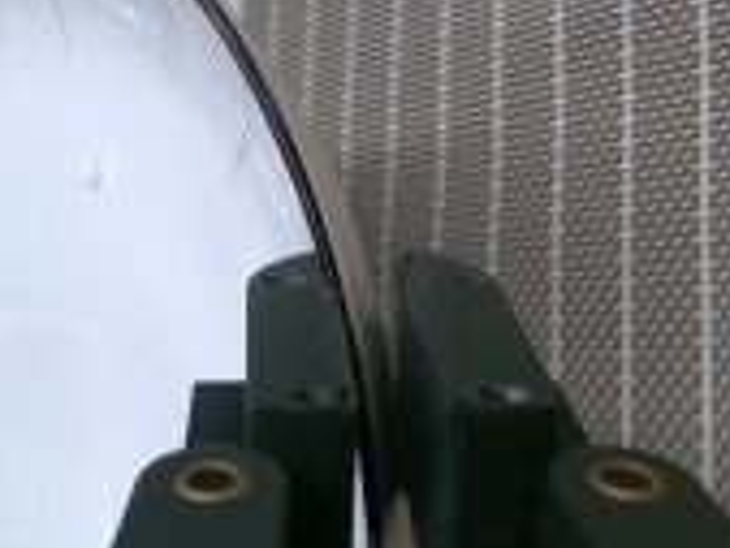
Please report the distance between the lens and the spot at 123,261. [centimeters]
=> About 16.5 cm
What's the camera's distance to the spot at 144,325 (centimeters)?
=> About 16.2 cm
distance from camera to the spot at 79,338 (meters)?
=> About 0.172 m
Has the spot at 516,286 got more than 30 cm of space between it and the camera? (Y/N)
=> N
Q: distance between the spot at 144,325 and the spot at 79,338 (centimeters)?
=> About 1.8 cm
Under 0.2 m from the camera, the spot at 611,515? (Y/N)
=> Y
